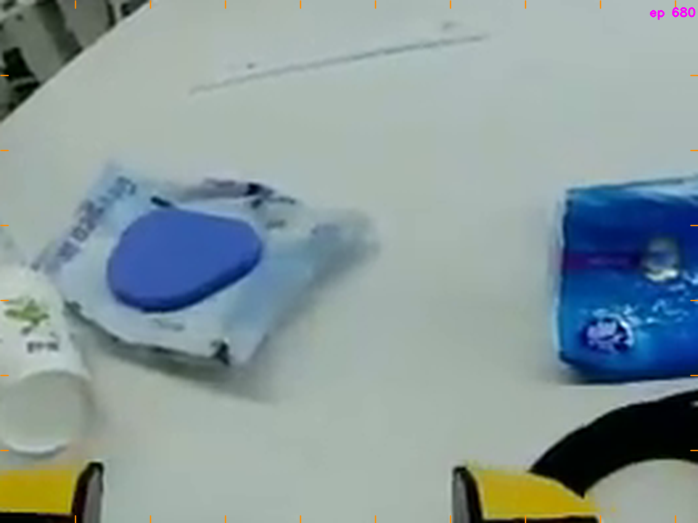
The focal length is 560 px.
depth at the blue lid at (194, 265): 0.298 m
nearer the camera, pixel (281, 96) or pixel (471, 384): pixel (471, 384)
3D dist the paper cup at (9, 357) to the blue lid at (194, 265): 0.115 m
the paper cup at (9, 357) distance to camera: 0.212 m
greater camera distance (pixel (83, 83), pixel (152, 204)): pixel (83, 83)
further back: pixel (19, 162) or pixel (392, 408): pixel (19, 162)
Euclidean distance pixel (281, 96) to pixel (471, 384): 0.328 m
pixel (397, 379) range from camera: 0.222 m
